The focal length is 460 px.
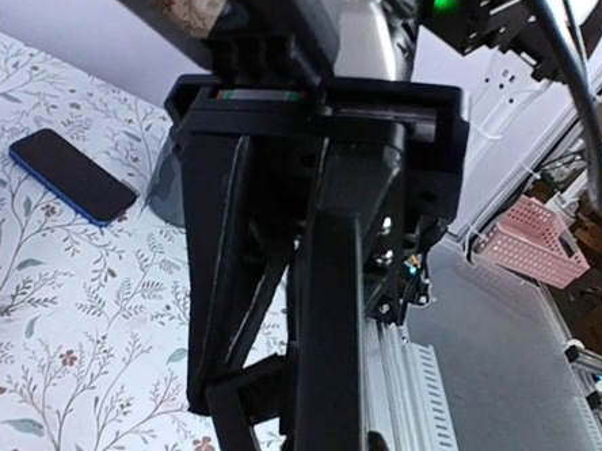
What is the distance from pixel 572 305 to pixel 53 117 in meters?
3.580

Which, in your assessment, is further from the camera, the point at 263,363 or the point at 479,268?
the point at 479,268

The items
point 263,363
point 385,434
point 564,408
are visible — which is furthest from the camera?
point 564,408

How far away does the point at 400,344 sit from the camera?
21.16 inches

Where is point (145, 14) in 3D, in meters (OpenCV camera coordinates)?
(-0.031, -0.041, 0.081)

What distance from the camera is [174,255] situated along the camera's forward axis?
1.506ft

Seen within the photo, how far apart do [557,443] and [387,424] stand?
12.40 inches

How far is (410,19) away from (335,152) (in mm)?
92

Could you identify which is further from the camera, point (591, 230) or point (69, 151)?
point (591, 230)

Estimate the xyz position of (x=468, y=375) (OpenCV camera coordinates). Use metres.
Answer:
(0.216, 0.198, 0.556)

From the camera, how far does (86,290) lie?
0.370 m

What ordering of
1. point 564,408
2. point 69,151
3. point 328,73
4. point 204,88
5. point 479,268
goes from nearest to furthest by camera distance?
point 328,73
point 204,88
point 69,151
point 564,408
point 479,268

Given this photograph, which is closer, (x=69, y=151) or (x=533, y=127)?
(x=69, y=151)

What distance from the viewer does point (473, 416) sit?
499mm

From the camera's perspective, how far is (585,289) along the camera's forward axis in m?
3.351

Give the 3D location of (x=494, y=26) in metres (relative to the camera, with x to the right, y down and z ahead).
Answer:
(0.093, -0.097, 0.197)

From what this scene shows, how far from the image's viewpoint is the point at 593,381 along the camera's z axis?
2.424 feet

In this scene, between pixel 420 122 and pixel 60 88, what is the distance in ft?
1.940

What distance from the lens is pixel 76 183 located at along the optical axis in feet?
1.463

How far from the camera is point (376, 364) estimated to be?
0.488 meters

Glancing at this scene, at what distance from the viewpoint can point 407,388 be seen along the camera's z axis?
19.02 inches

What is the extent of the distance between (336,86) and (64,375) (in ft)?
0.969

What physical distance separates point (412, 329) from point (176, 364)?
323 millimetres
